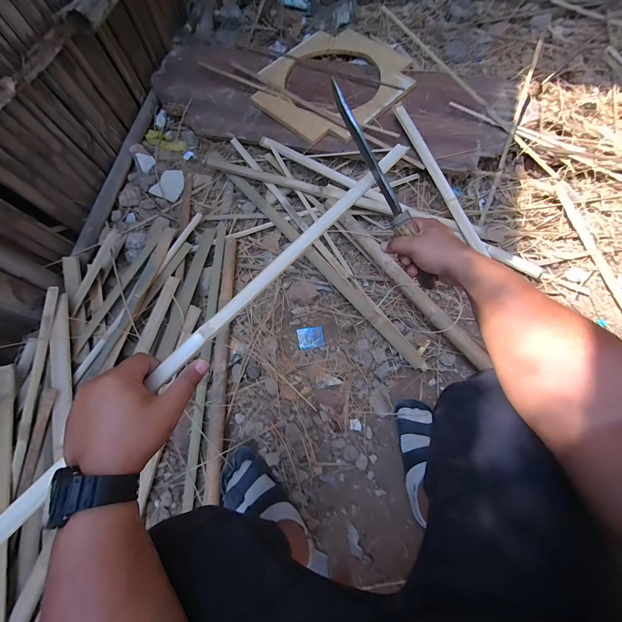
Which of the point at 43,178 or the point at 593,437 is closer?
the point at 593,437

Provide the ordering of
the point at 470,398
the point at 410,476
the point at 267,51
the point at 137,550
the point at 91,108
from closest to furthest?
the point at 137,550 < the point at 470,398 < the point at 410,476 < the point at 91,108 < the point at 267,51

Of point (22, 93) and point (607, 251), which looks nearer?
point (22, 93)

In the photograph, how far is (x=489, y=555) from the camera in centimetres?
31.4

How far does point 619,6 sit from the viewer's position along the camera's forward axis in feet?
3.653

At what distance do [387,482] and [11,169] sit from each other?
3.737 feet

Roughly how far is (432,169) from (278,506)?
3.183 feet

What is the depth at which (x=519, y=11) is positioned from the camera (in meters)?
1.167

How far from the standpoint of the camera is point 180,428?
723 millimetres

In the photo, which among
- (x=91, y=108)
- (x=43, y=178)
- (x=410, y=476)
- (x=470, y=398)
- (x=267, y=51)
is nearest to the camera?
(x=470, y=398)

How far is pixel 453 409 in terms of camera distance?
0.378 meters

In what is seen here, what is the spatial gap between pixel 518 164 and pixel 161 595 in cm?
130.4

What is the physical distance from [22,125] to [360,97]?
0.940 metres

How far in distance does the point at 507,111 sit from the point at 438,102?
0.694 feet

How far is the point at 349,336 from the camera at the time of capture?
0.825 meters

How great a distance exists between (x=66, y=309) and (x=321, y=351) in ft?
2.092

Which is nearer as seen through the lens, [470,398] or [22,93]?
[470,398]

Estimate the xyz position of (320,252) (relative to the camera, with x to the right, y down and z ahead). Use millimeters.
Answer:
(26, -167, 860)

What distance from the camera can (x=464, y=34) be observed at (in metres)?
1.099

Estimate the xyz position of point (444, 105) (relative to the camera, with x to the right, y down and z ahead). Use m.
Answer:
(0.431, -0.663, 0.963)

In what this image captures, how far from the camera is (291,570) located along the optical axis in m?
0.378

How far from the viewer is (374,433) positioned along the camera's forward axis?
2.412 feet

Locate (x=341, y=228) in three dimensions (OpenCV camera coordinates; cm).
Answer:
(9.0, -24.4, 88.1)
